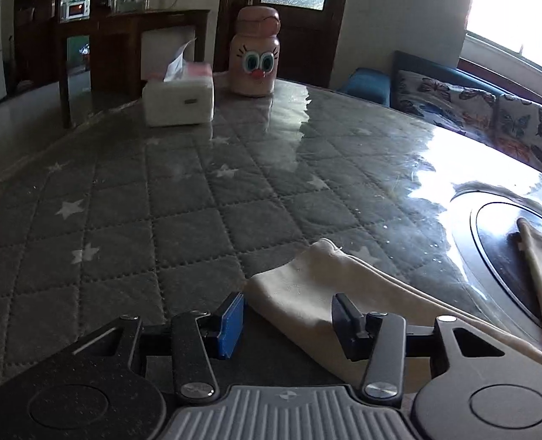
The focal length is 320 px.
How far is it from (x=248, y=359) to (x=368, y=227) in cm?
15.6

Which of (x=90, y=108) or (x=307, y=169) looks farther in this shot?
(x=90, y=108)

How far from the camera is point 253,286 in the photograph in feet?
0.599

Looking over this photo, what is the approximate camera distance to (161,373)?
5.40 inches

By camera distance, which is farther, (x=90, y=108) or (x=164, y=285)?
(x=90, y=108)

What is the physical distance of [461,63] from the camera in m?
1.751

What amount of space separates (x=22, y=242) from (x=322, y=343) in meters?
0.237

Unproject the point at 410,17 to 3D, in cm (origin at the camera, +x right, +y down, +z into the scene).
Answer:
(83.1, -124.4, 149.0)

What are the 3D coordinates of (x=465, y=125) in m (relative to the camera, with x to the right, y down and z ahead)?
(1.072, -0.532, 1.449)

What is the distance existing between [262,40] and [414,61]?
1555mm

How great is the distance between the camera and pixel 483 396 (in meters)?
0.048

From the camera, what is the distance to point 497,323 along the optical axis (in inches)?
7.25

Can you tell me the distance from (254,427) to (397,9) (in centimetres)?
210.0

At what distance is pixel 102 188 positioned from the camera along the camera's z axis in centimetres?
26.0

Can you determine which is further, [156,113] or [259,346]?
[156,113]

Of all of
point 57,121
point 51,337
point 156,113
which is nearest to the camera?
point 51,337

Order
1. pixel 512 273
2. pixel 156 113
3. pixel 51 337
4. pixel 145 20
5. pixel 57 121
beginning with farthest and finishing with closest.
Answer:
pixel 57 121 > pixel 145 20 > pixel 156 113 > pixel 512 273 > pixel 51 337

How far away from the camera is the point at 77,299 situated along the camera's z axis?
6.56 inches

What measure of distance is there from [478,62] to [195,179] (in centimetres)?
261.5

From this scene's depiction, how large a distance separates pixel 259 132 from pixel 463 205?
262mm

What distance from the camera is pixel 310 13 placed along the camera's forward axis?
6.029 ft

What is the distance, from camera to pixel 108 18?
1.394 m

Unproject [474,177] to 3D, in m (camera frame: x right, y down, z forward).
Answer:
(0.292, -0.063, 0.382)
